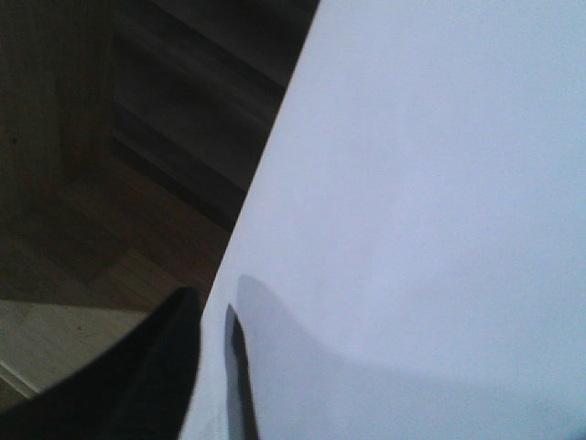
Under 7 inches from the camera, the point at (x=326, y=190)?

yep

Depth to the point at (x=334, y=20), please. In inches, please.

4 inches

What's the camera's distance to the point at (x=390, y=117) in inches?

3 inches

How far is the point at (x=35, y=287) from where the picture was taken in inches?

20 inches

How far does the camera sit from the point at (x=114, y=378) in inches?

3 inches

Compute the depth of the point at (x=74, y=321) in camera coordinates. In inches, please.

20 inches

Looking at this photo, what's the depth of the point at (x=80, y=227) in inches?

22 inches

